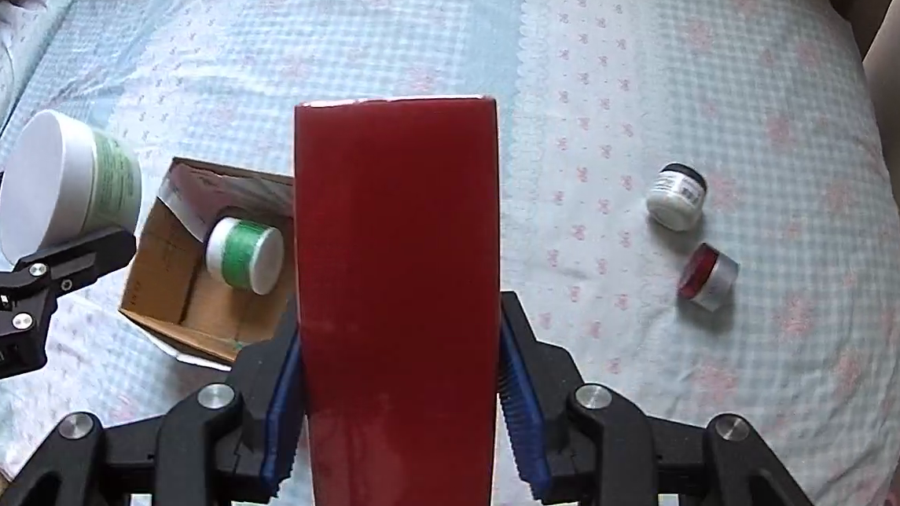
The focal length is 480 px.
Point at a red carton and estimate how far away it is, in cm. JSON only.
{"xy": [397, 182], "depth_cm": 9.5}
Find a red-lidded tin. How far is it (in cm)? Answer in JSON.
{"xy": [707, 278], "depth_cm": 35.9}
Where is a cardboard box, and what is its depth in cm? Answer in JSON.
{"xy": [174, 299], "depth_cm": 47.5}
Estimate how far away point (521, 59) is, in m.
0.547
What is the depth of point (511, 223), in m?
0.470
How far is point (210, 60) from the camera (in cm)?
66.5
